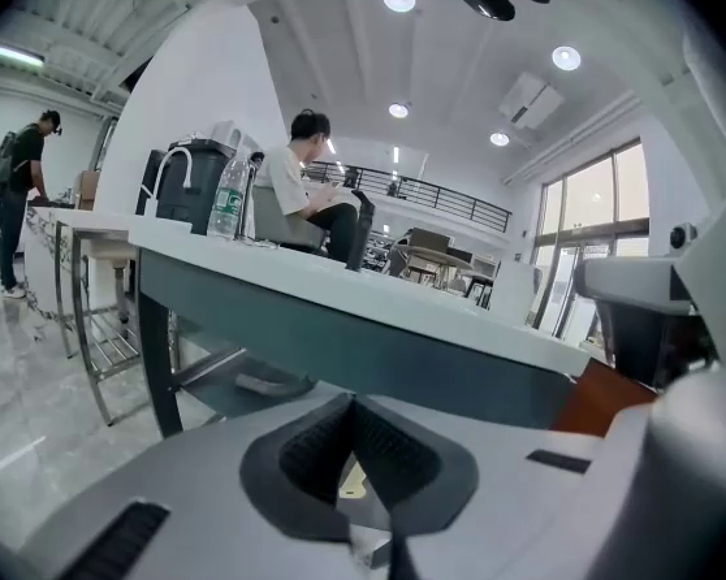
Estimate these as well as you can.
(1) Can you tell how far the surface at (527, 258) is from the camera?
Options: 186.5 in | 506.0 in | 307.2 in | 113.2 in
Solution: 186.5 in
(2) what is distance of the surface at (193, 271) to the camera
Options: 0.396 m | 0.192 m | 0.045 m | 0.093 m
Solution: 0.192 m
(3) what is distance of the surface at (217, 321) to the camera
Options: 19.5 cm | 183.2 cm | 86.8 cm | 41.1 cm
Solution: 19.5 cm
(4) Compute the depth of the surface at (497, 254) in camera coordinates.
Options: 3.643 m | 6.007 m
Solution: 6.007 m
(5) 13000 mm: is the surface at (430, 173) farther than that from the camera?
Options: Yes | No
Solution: No
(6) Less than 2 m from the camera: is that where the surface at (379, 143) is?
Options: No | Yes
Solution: No
